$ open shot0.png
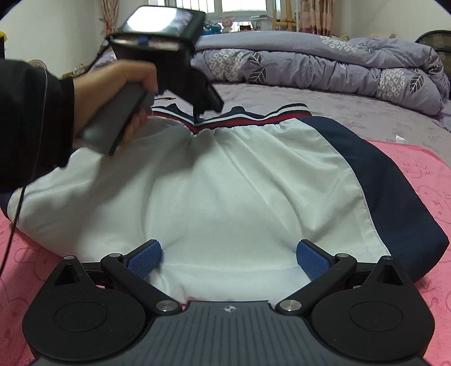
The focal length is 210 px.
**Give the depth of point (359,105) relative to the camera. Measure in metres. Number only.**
0.517

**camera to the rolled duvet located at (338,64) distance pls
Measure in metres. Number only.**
0.581

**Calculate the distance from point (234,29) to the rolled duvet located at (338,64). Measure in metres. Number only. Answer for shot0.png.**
2.293

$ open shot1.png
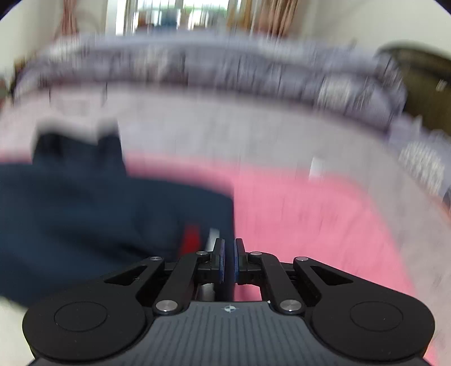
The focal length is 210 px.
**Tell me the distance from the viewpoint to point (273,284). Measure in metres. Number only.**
0.068

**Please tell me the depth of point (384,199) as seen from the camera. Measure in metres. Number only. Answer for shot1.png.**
0.344

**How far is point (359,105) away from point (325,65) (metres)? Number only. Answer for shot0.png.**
0.201

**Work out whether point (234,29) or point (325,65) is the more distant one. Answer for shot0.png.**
point (234,29)

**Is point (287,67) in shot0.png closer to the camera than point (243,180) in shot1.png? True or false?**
False

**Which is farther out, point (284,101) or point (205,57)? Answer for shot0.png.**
point (205,57)

